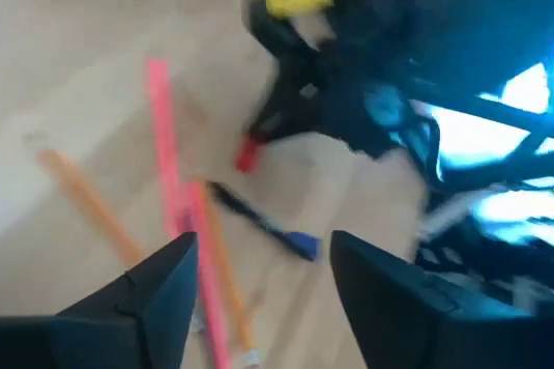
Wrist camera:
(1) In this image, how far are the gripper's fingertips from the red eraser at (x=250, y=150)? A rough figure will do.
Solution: The straight-line distance between the gripper tips and the red eraser at (x=250, y=150) is 23 centimetres.
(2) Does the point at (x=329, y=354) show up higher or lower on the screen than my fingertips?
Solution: The point at (x=329, y=354) is lower in the image.
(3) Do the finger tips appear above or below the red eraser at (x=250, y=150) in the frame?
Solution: In the frame, the finger tips are below the red eraser at (x=250, y=150).
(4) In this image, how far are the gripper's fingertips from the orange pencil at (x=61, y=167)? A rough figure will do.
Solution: The straight-line distance between the gripper tips and the orange pencil at (x=61, y=167) is 17 centimetres.
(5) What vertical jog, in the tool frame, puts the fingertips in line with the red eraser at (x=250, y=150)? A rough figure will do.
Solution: In the gripper's frame, the vertical correction needed to align with the red eraser at (x=250, y=150) is 2 centimetres down.
